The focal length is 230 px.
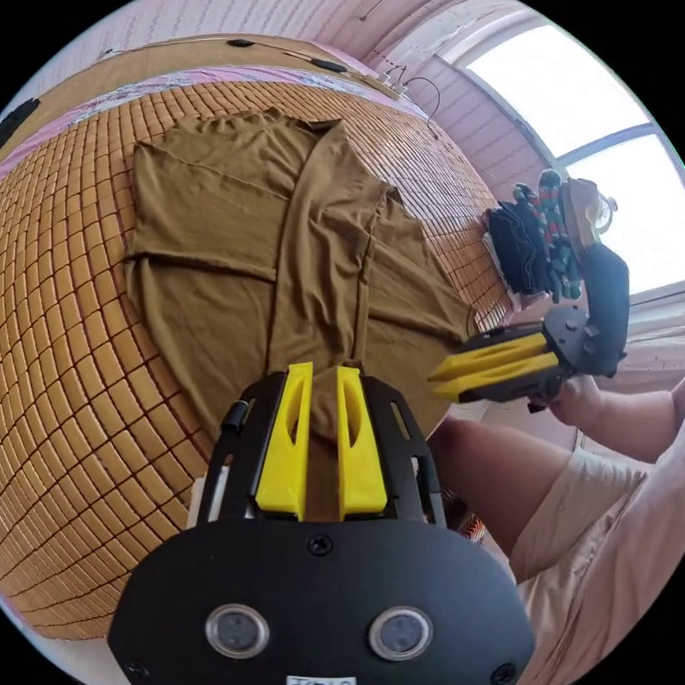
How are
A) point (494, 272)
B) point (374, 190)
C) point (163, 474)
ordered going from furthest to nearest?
1. point (494, 272)
2. point (374, 190)
3. point (163, 474)

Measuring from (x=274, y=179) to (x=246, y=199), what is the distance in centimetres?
7.0

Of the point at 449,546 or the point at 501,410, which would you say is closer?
the point at 449,546

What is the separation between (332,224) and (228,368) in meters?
0.266

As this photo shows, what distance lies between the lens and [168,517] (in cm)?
15.5

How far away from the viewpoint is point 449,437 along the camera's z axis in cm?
48.9

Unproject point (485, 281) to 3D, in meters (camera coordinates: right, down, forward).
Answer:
(0.432, -0.191, 0.616)

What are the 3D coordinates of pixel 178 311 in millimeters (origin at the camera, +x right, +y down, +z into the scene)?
(-178, -38, 214)

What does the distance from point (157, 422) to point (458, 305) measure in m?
0.548

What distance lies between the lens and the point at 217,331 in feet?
0.757

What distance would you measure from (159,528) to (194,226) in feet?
1.184

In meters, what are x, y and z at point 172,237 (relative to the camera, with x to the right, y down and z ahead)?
(-0.206, -0.135, 0.223)

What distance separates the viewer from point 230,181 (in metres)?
0.277

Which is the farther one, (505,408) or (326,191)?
(505,408)

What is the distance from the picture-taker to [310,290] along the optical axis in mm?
293

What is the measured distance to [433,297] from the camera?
1.395ft

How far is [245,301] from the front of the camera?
0.832 ft

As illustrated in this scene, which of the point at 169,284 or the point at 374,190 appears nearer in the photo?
the point at 169,284

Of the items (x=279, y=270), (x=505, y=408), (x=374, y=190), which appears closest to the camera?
(x=279, y=270)

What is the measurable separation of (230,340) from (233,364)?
0.087 ft

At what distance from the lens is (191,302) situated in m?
0.223

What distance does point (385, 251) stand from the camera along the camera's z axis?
1.229 ft

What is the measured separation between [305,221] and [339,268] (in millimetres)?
88
